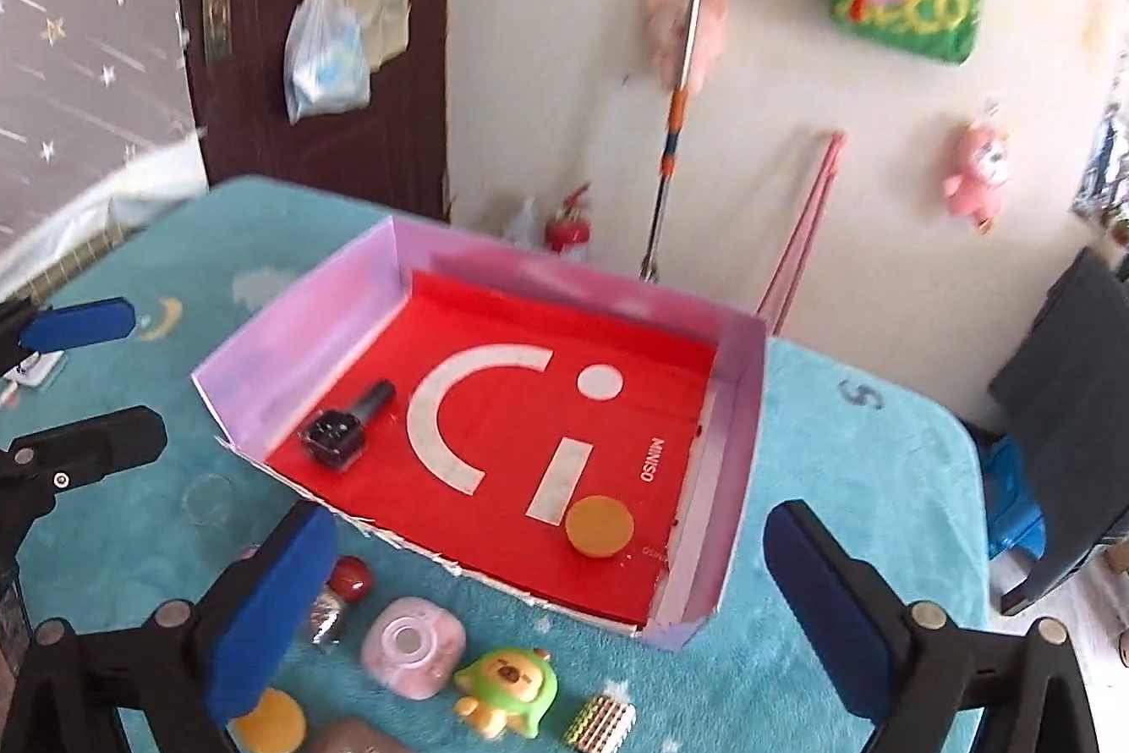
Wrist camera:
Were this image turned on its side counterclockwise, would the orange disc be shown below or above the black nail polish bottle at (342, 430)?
above
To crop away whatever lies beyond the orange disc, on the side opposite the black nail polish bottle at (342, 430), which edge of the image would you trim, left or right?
right
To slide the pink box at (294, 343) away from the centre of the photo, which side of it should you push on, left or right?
right
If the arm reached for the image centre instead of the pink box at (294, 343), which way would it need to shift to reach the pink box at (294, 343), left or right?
left
